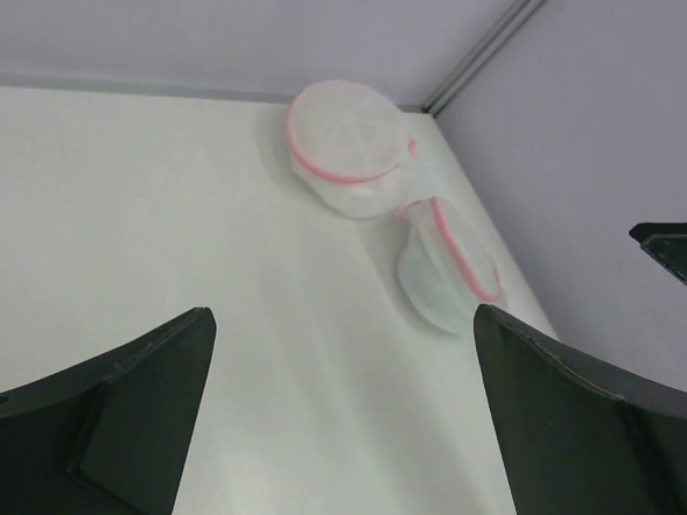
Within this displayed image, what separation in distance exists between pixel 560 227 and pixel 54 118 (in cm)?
75.0

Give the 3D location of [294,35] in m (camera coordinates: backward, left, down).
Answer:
(-0.617, 0.067, -0.302)

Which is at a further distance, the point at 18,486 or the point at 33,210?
the point at 33,210

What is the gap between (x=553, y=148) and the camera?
2.522ft

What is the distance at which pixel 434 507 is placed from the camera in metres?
0.496

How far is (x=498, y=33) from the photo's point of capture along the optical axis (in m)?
0.793

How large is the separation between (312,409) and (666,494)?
442mm

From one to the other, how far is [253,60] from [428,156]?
1.153 ft

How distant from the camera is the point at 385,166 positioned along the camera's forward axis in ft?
1.892

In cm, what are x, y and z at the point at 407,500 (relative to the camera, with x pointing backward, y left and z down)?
(-48.5, -6.9, 26.1)

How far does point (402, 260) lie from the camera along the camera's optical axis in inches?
25.14

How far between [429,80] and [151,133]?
53.9 cm

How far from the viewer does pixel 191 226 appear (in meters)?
0.507

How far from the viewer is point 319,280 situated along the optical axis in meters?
0.562

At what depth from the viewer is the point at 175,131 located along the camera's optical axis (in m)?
0.559

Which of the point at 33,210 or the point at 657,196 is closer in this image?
the point at 33,210

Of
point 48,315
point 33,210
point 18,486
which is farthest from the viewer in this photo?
point 33,210

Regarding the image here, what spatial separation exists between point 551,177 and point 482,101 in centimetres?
19.9

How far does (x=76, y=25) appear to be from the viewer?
0.476m

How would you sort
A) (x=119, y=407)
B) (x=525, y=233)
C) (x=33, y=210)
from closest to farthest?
(x=119, y=407) < (x=33, y=210) < (x=525, y=233)

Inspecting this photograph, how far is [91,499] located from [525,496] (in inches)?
3.69

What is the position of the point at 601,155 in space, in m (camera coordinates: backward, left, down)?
(-0.714, -0.405, -0.161)

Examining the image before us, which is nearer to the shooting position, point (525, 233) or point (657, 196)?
point (657, 196)
